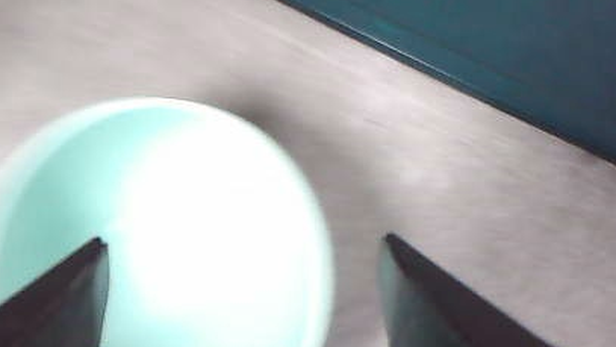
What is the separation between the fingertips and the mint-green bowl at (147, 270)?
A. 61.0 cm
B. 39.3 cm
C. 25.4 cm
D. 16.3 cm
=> D.
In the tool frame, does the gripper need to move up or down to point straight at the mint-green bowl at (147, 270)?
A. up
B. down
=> B.
